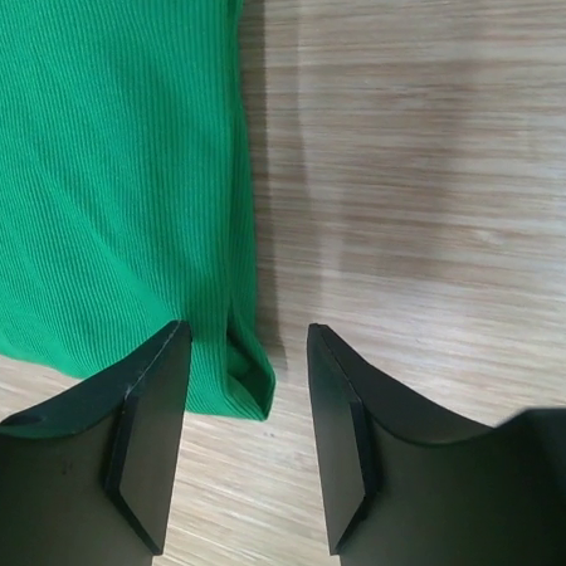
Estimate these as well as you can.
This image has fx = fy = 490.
side offset from the fingertips to the green cloth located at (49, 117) - 6 cm left.
the green cloth distance from viewpoint - 15 cm.
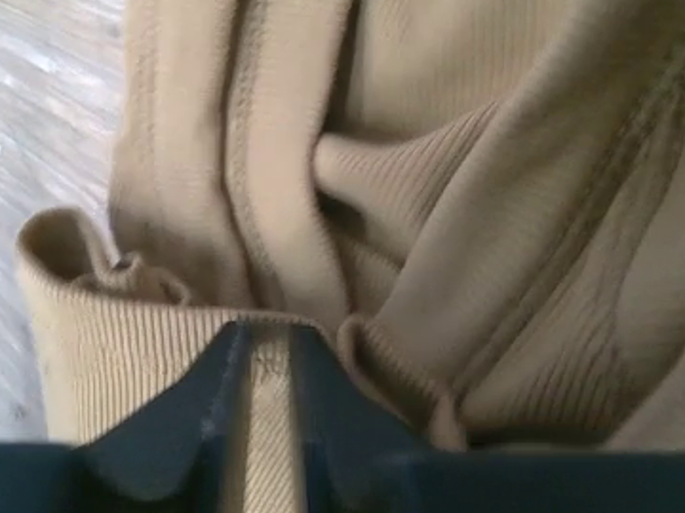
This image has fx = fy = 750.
side offset from the fingertips to the cloth located at (545, 147) - 4 cm right.
the cloth located at (545, 147) distance from viewpoint - 11 cm.
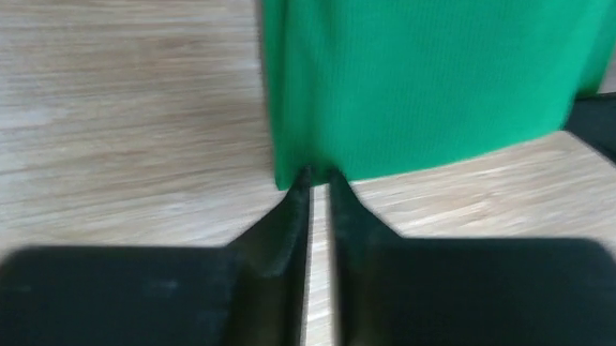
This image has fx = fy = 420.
side offset from the fingertips to the green cloth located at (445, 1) - 4 cm right.
the green cloth distance from viewpoint - 15 cm.
